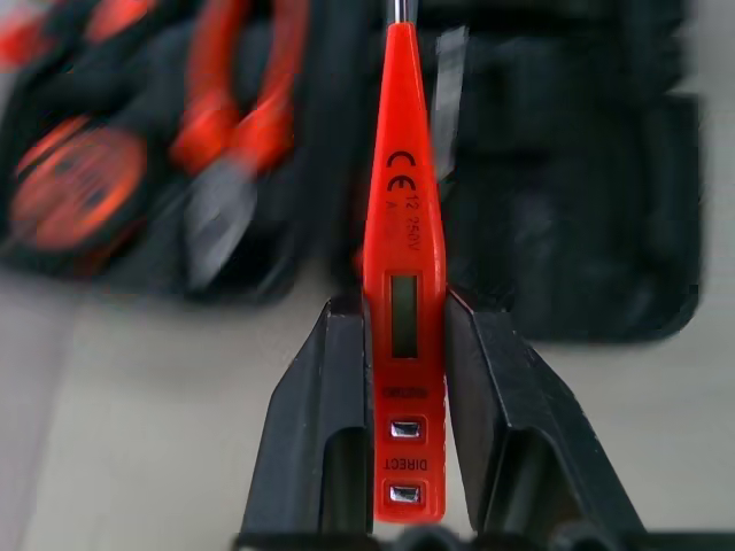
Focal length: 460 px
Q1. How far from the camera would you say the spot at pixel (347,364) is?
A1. 68 mm.

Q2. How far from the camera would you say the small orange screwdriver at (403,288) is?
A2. 90 mm.

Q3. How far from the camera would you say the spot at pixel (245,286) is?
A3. 174 mm.

